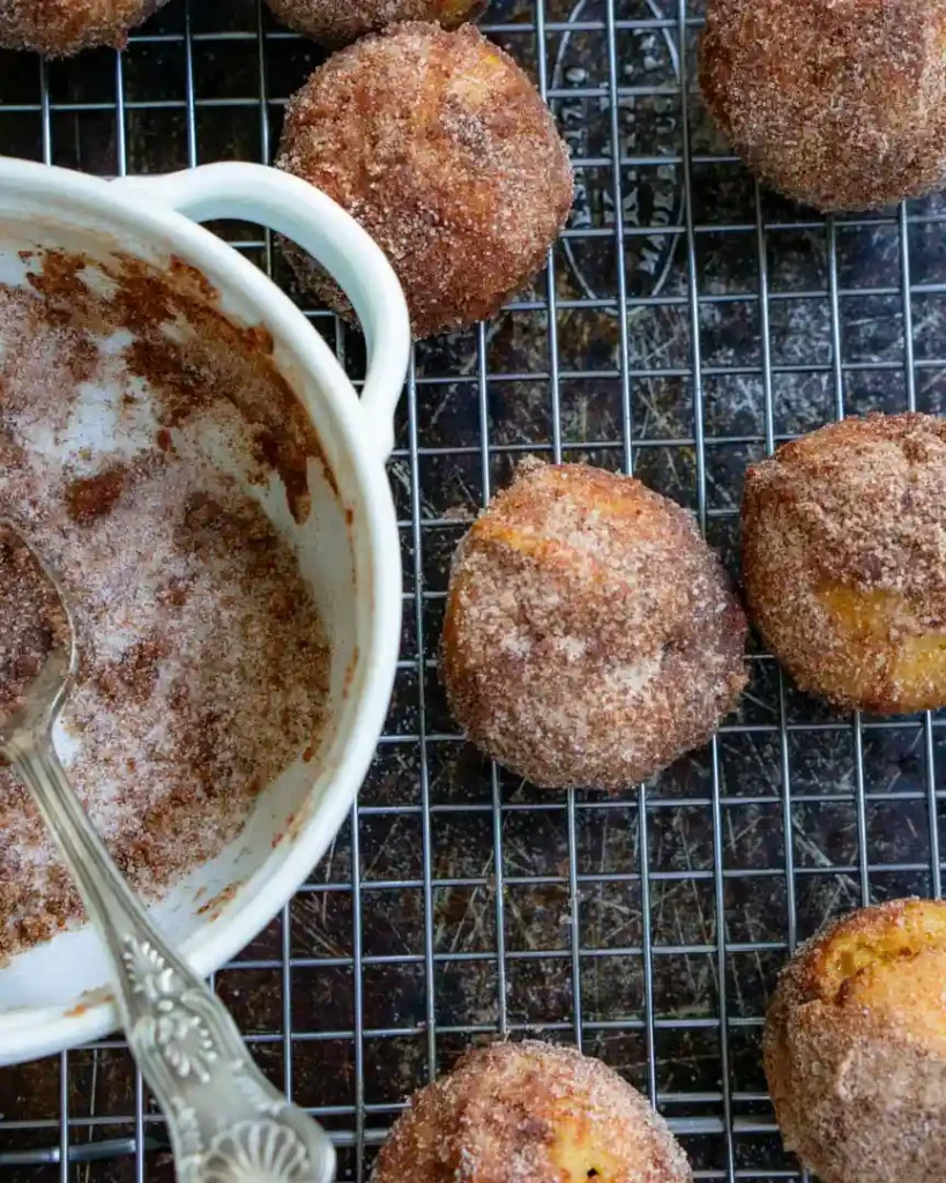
Checking: how far is the bowl handle @ (322, 244) from my camera right now?
[A] 32 cm
[B] 45 cm
[C] 23 cm
[D] 63 cm
[A] 32 cm
Tell me the distance from the viewpoint to the point at (395, 201).
[A] 14 cm
[B] 22 cm
[C] 36 cm
[C] 36 cm
Compute the norm of the vector from the point at (795, 49) to the bowl handle @ (322, 244).
[A] 33 cm
[B] 15 cm
[C] 10 cm
[D] 22 cm
[C] 10 cm
Tell me the distance between the point at (618, 4) and the point at (395, 201).
[A] 10 cm
[B] 7 cm
[C] 16 cm
[D] 4 cm
[B] 7 cm
What distance separates the point at (795, 49) from the camera?
[A] 36 cm
[B] 24 cm
[A] 36 cm
How far does the point at (637, 322) lie from the point of view of this shot?
[A] 40 cm
[B] 25 cm
[A] 40 cm
Guess how far the point at (618, 4) is from the lens.
[A] 153 cm
[B] 300 cm
[C] 40 cm
[D] 78 cm
[C] 40 cm
